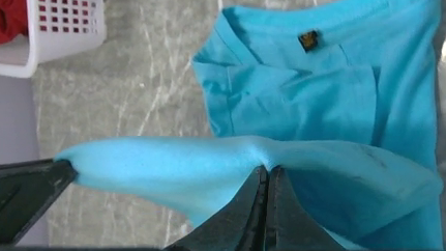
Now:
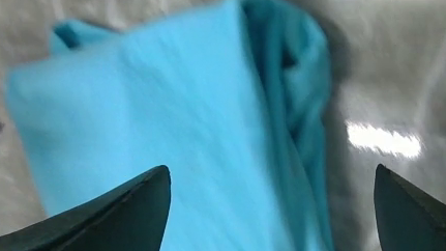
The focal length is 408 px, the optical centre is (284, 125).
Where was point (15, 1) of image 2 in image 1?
[181, 3]
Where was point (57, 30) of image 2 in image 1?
[224, 12]
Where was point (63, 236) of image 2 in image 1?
on the gripper
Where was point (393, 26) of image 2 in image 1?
out of view
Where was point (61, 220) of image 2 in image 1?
on the gripper
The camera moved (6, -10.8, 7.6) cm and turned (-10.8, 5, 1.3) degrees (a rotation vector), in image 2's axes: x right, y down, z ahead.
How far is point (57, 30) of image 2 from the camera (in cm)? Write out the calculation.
Match in image 1: (224, 12)
Lens distortion: small
Corrected for the turn = (224, 12) rotated by (10.8, -5, -1.3) degrees = (177, -77)
Parallax in x = 177 - 57 = 120 px
Pixels from centre = 177 - 284 = -107 px
Depth = (focal length * move right - pixels from centre * move ahead) / parallax = (408 * 6 - (-107) * 7.6) / 120 = (2448 - (-813.2)) / 120 = 3261.2 / 120 = 27.2 cm
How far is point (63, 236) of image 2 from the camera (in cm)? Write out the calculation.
Match in image 1: it moves with the camera, so can't triangulate
Estimated depth ~ 8.2 cm
